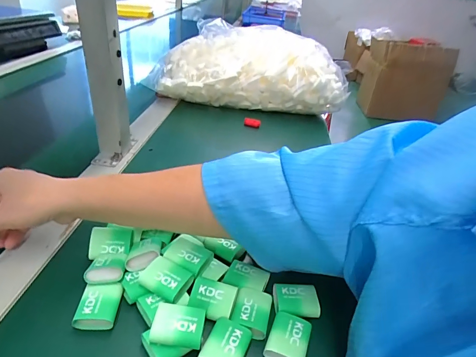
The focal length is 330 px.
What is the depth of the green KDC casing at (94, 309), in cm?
30.6
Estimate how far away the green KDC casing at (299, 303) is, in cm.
33.3
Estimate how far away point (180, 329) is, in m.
0.27
